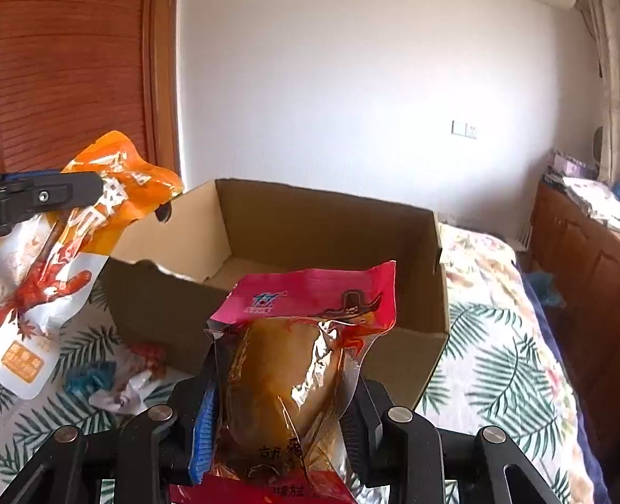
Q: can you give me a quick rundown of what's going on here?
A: a black gripper is holding a shiny food pouch with a red top in front of an open box. another pouch, orange and white, is held up by something black on the left. behind them there's a plain pale wall, with wooden furniture off to the right.
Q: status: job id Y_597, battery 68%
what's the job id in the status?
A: it's Y_597
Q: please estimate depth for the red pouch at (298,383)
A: 8.3 cm
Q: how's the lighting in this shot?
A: fairly bright, looks like daylight
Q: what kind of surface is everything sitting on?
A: it looks like a bed with a white cover printed with green leaves.
